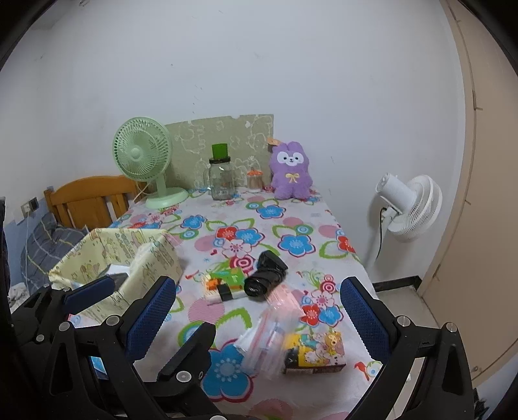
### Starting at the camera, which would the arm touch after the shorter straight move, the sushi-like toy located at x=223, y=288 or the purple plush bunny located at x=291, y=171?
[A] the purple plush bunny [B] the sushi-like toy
B

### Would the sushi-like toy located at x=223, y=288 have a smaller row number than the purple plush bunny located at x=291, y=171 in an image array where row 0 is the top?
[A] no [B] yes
A

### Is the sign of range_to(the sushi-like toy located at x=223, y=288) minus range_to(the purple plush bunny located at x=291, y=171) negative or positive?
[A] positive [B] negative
B

